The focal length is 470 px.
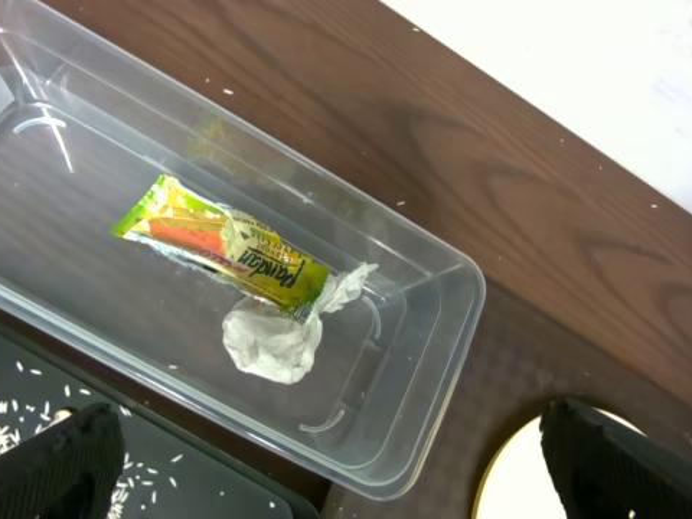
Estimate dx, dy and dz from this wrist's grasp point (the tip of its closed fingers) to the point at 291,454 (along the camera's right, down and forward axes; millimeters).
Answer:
(-23, 65, 140)

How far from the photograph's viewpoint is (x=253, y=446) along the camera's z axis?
0.973ft

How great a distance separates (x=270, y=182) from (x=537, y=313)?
0.24 m

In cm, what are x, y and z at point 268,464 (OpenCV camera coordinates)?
(-4.9, 13.1, 29.6)

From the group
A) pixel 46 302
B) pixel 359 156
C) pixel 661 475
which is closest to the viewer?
pixel 661 475

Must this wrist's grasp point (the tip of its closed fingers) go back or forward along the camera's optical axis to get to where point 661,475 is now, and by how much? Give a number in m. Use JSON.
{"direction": "back", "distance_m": 0.031}

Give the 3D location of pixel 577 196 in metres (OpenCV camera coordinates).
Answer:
(0.213, -0.058, 0.437)

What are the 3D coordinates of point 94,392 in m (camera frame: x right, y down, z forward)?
(-0.152, 0.080, 0.275)

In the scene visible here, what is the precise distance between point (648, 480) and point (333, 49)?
1.322 ft

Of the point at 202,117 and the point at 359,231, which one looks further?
the point at 359,231

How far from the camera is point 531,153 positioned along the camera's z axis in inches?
17.14

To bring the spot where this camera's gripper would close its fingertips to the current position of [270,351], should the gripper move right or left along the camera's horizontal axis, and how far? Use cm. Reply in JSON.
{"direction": "left", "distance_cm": 4.2}

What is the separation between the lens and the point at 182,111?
0.833ft

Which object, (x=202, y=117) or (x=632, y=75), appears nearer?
(x=202, y=117)

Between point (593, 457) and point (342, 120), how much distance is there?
1.134 ft

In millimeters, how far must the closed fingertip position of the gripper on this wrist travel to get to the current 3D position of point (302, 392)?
223

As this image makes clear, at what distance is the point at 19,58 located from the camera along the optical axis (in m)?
0.27

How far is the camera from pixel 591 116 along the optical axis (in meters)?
0.44

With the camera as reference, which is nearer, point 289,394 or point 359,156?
point 289,394

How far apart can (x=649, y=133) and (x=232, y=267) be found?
38.8 centimetres

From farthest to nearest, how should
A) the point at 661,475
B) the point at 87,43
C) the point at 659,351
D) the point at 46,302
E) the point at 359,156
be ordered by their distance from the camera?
the point at 659,351, the point at 359,156, the point at 46,302, the point at 87,43, the point at 661,475

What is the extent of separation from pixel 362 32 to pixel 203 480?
1.243ft

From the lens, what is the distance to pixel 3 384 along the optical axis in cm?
26.1

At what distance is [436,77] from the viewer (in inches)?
16.87

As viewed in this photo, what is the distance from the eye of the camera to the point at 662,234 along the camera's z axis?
1.495 feet

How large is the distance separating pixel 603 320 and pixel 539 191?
0.12m

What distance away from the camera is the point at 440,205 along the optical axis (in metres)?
0.39
